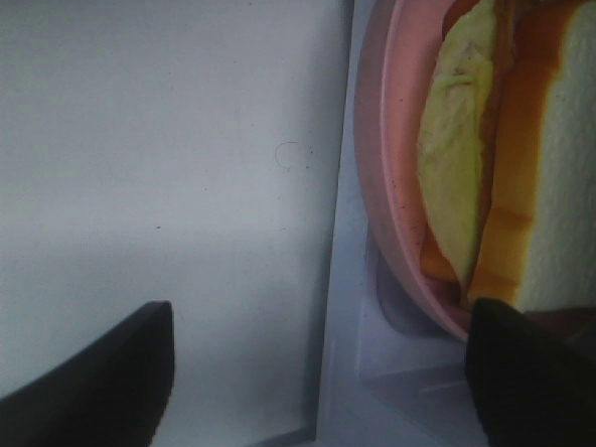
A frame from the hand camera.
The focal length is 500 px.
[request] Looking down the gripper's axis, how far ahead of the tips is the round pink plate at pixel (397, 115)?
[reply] 11.8 centimeters
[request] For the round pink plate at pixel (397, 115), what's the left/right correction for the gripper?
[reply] Right: 3.5 centimeters
